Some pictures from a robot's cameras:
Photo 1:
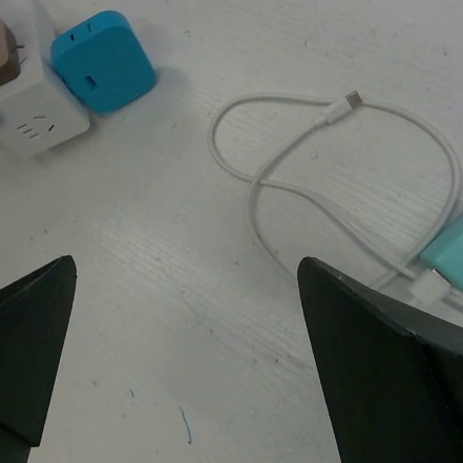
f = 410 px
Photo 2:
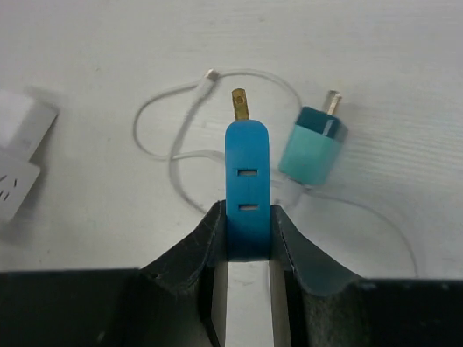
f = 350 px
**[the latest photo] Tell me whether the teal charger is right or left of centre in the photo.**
Right

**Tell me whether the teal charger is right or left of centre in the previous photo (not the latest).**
Left

